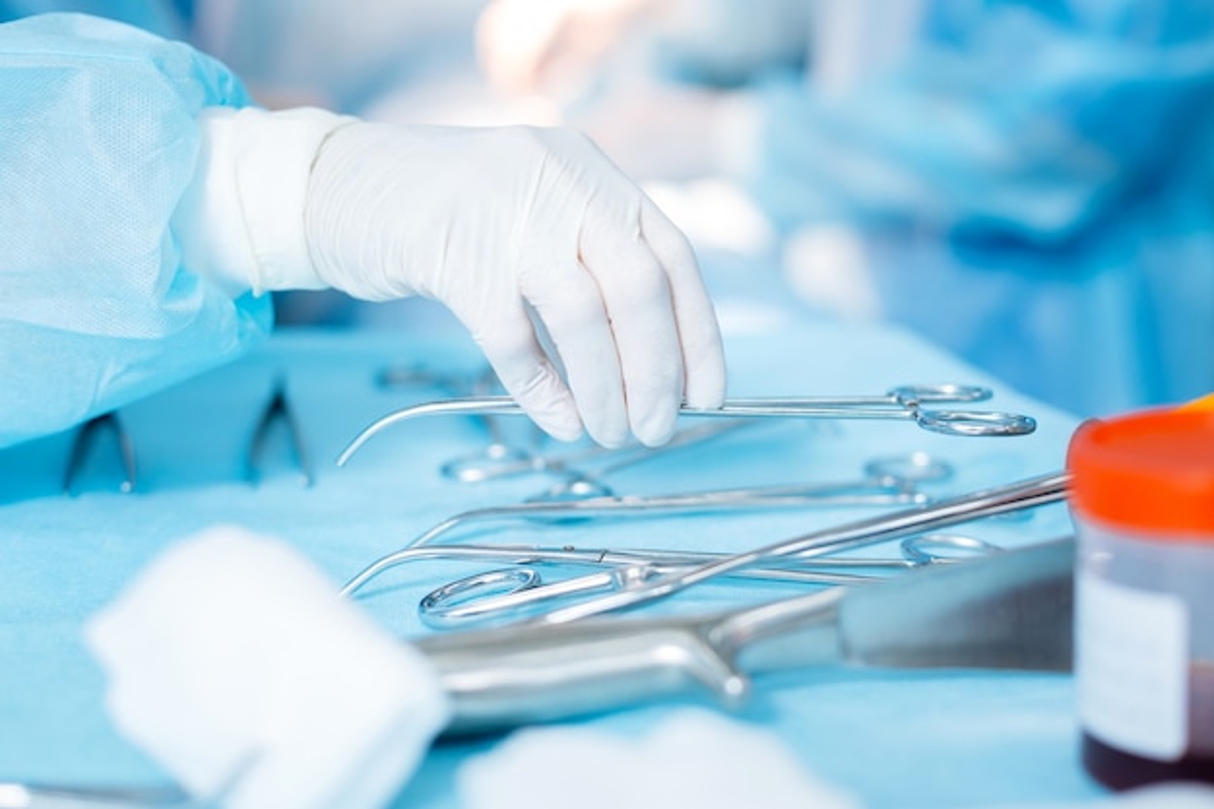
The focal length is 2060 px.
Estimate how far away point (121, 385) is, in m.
0.676
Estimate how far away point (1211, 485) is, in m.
0.454
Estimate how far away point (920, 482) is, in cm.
70.3
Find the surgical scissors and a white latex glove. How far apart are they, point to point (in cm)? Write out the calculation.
Surgical scissors: pixel (774, 408), depth ≈ 64.1 cm
White latex glove: pixel (474, 255), depth ≈ 64.8 cm
Difference across the image ≈ 10.6 cm
Depth difference = 64.8 - 64.1 = 0.7 cm
Distance = √(difference across the image² + depth difference²) = √(10.6² + 0.7²) = 10.6 cm
